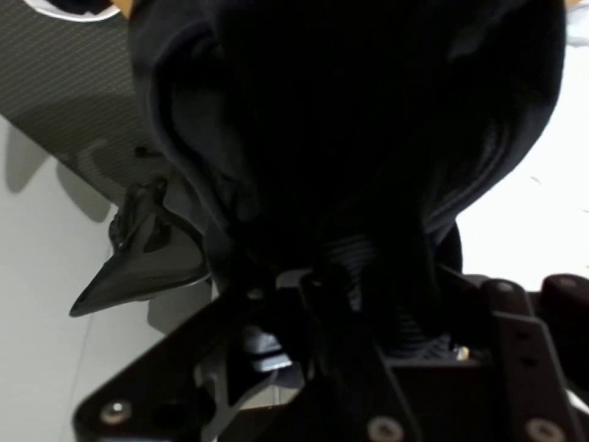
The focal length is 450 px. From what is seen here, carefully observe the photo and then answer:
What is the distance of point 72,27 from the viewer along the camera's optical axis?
1654 millimetres

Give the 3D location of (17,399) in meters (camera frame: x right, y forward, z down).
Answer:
(-1.169, 1.853, 0.755)

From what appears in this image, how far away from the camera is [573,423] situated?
7.2 cm

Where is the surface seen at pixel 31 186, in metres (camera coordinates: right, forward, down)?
(-1.228, 2.054, -0.162)

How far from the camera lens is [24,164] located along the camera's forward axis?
2.034m

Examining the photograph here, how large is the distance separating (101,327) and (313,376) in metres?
2.442

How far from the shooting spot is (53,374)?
6.580ft

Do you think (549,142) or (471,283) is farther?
(549,142)

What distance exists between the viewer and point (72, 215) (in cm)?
221.1

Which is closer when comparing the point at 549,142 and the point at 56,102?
the point at 549,142

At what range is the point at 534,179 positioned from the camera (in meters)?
1.434

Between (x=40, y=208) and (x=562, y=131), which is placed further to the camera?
(x=40, y=208)

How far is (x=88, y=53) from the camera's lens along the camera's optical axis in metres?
1.739

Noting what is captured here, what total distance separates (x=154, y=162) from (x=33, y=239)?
2.166ft

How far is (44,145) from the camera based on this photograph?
82.95 inches

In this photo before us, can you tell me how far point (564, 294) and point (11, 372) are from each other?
7.303 ft

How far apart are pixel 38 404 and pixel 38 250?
0.677 meters
